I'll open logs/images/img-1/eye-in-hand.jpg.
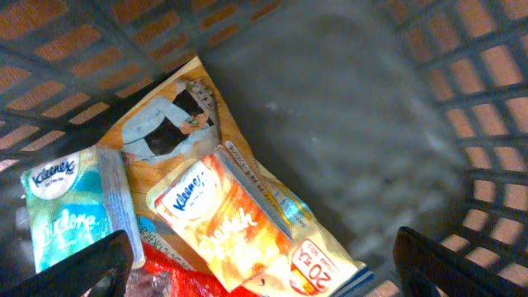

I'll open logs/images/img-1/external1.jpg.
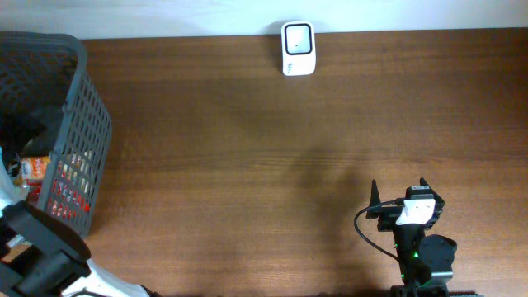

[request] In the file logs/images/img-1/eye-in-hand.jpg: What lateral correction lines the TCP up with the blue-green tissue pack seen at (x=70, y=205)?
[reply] Left 10.6 cm.
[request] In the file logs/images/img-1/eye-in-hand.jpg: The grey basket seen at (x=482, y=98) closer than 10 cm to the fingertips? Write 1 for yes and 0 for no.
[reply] 0
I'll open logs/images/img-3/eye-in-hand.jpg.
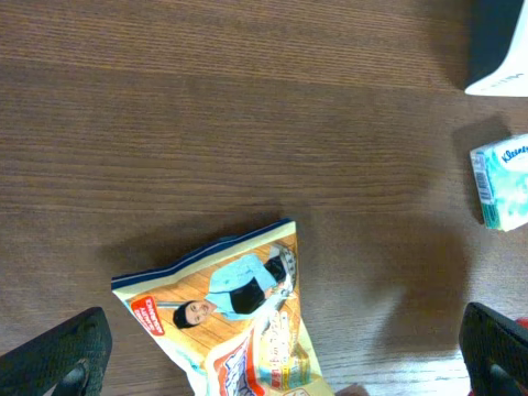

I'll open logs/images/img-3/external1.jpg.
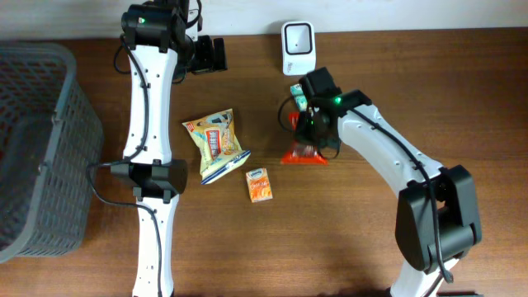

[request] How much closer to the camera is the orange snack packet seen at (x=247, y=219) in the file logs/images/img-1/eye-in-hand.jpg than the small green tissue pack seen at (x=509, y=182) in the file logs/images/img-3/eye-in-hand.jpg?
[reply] 14.8 cm.
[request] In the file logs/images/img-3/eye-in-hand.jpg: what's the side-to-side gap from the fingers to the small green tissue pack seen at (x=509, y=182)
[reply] Right 19.0 cm.
